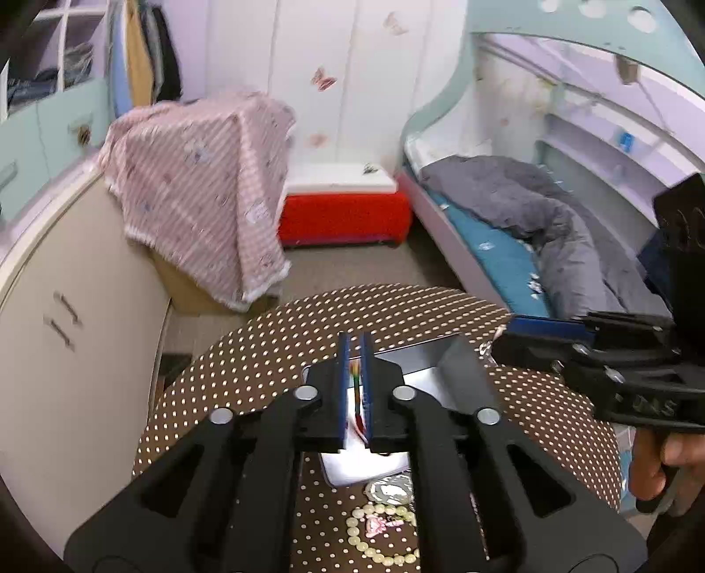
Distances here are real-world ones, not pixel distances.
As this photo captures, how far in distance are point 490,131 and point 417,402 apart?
1905 mm

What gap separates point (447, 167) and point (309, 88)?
0.823 metres

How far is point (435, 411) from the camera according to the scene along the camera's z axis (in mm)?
66

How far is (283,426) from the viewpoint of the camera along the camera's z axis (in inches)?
2.50

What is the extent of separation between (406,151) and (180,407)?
1541mm

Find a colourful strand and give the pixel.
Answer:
(358, 397)

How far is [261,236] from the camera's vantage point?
0.774 metres

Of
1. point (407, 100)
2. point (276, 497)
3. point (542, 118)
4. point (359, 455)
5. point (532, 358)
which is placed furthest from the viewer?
point (542, 118)

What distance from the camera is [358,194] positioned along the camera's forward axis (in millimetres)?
1294

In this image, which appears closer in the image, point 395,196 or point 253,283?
point 253,283

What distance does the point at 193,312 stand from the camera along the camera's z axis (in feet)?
3.436

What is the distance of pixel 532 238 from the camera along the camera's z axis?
100.9cm

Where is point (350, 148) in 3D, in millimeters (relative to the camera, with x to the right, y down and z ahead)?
(-22, -701, 1438)

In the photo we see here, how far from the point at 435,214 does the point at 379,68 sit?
84.3cm

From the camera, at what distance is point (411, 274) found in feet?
4.631

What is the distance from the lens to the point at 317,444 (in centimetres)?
6.6

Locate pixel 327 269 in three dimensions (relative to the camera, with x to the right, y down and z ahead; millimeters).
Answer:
(-132, -11, 1365)

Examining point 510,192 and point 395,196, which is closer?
point 510,192
